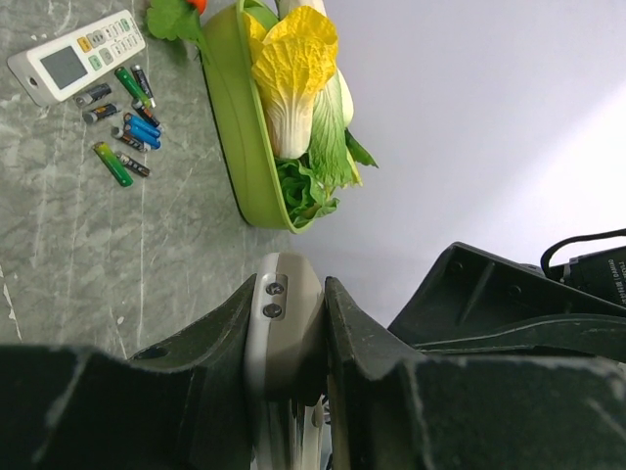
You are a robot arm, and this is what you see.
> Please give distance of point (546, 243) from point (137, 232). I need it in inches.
I get 29.4 inches.
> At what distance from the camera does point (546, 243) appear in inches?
Its depth is about 29.8 inches.
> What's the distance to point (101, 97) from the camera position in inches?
Depth: 12.9 inches.
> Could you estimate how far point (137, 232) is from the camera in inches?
I'd estimate 14.2 inches.
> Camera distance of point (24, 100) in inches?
Somewhere near 10.5 inches.
